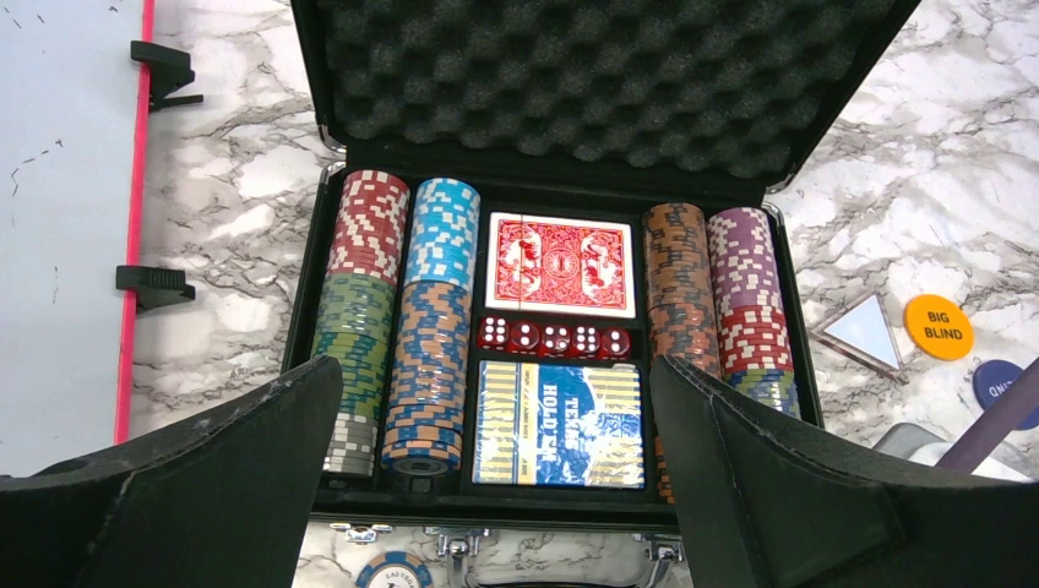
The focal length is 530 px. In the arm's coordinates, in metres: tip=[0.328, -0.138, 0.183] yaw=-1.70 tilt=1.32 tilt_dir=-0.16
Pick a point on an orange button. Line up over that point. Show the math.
Orange button: pixel (940, 330)
Where the gripper would land: (473, 453)
Offset right in the picture: about 0.324 m
Offset up in the picture: about 0.091 m
Picture right, in the arm's axes = (cos(yaw), sin(yaw)) = (cos(-1.70), sin(-1.70)) = (-0.129, -0.992)
Picture up, in the arm's axes = (-sin(yaw), cos(yaw)) = (0.992, -0.129)
Move = offset right * picture right + offset up * picture up = 0.324 * (-0.129, -0.992) + 0.091 * (0.992, -0.129) = (0.048, -0.333) m
New position = tip + move = (0.328, -0.138) + (0.048, -0.333) = (0.376, -0.471) m
Distance to move = sqrt(0.048^2 + (-0.333)^2) = 0.336 m
Lined up to begin with (within 0.02 m)? 0.336 >= 0.02, so no
